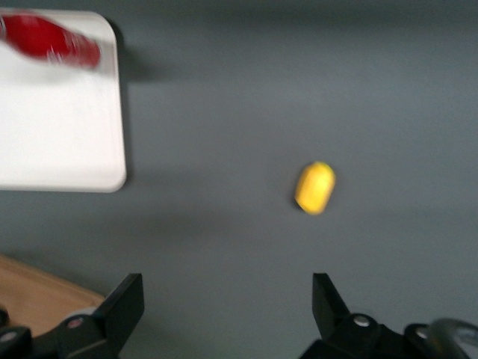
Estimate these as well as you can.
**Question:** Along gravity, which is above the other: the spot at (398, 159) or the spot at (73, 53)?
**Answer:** The spot at (73, 53) is higher.

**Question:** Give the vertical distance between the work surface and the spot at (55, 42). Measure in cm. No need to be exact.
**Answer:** It's 10 centimeters up.

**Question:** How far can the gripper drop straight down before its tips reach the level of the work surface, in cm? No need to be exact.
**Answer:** The tips are 33 centimeters up.

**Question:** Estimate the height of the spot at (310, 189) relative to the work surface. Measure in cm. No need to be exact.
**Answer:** It's 4 centimeters up.

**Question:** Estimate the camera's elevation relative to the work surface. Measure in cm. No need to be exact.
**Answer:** The camera is at 47 centimeters.

